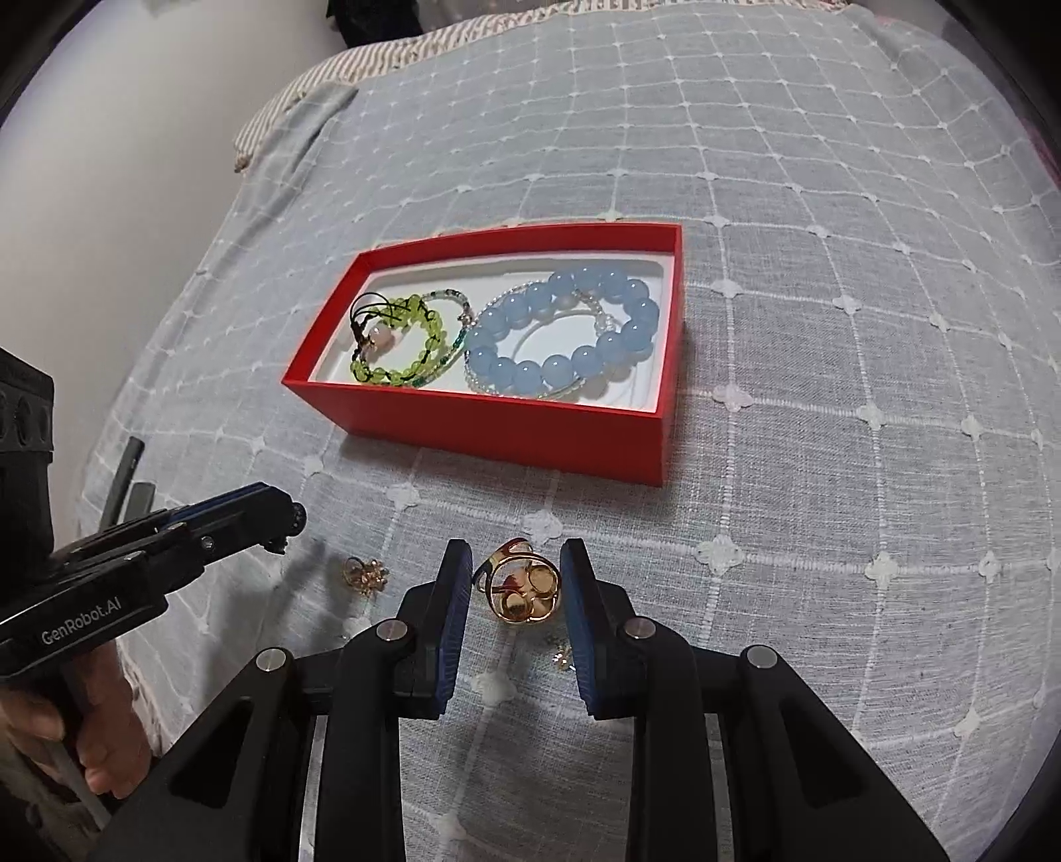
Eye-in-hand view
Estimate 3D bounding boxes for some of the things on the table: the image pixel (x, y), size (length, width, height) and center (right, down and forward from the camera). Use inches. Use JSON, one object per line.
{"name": "red box", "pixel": [633, 445], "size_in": [7.4, 4.0, 2.1], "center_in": [-1.0, -1.6, 7.5]}

